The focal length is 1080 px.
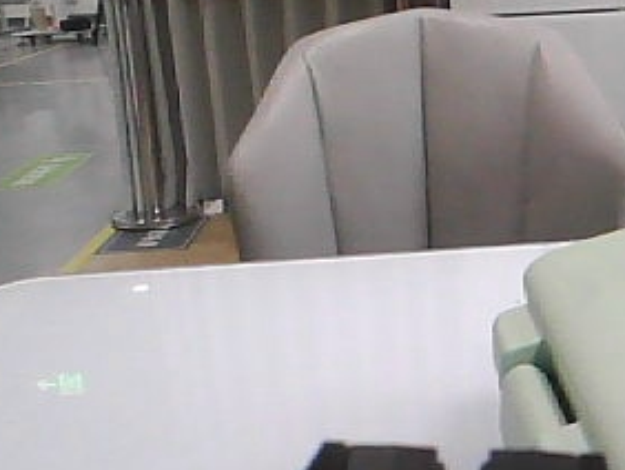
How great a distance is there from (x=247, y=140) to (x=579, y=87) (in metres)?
0.403

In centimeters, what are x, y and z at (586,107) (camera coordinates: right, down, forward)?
(32.5, -15.3, 127.6)

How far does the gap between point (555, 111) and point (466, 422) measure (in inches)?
30.13

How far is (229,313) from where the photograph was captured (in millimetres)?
817

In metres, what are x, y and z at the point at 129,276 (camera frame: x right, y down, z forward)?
(-0.150, 0.035, 0.934)

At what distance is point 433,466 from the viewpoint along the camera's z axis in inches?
4.33

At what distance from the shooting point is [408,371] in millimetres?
680

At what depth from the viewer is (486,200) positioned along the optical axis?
4.439ft

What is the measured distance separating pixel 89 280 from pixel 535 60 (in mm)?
657

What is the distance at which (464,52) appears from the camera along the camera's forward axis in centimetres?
136.7

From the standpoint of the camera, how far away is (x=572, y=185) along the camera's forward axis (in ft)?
4.187

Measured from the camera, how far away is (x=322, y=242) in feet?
4.445

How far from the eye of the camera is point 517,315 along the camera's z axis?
0.514 meters

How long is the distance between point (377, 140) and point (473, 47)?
167 mm

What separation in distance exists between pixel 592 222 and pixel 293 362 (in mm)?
655

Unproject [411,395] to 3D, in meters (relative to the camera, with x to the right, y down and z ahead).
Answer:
(0.059, 0.096, 0.647)

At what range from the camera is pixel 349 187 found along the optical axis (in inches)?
53.79
